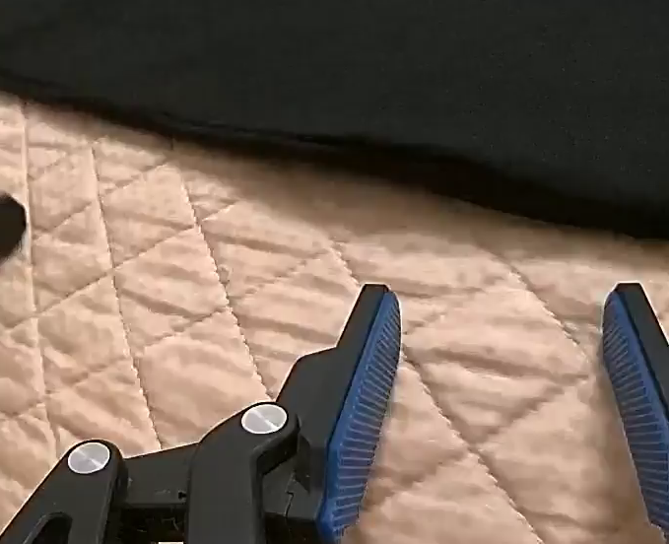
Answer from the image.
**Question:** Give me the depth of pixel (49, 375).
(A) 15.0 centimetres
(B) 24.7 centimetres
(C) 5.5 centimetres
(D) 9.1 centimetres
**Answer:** A

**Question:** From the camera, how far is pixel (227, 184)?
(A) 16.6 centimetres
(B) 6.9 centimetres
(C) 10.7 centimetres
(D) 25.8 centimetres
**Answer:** A

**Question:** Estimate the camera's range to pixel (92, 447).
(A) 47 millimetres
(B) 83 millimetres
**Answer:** B

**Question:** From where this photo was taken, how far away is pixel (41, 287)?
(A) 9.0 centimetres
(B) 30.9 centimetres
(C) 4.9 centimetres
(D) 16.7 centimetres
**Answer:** D

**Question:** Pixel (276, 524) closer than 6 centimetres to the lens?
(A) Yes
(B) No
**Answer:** B

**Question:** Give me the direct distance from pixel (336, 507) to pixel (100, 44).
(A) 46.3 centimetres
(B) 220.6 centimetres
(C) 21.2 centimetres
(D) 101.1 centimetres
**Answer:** C

